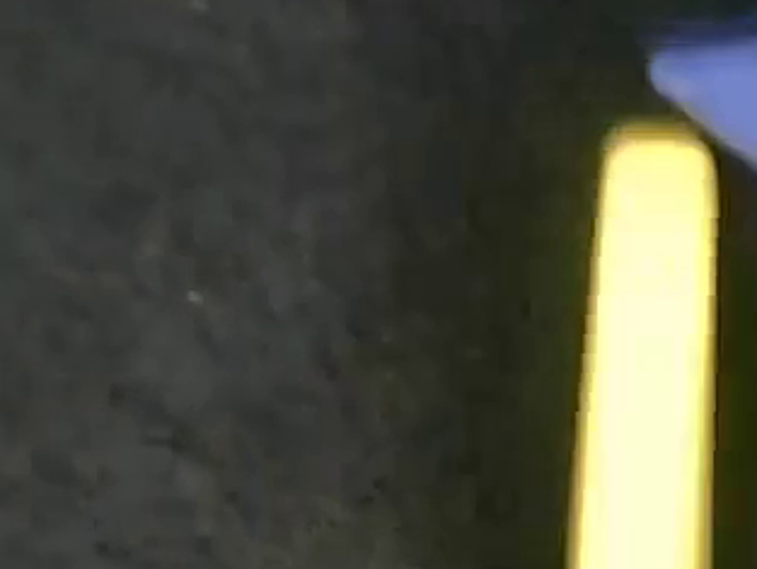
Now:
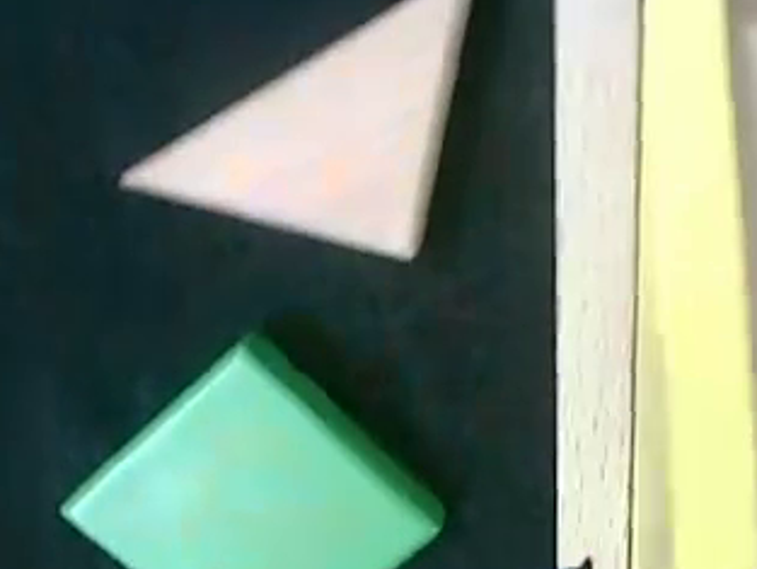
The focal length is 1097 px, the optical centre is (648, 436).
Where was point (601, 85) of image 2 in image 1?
out of view
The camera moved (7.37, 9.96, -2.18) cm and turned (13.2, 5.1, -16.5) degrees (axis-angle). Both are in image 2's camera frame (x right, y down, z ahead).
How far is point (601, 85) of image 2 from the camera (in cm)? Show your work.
In image 1: out of view, so can't triangulate
Estimated depth ≈ 13.0 cm
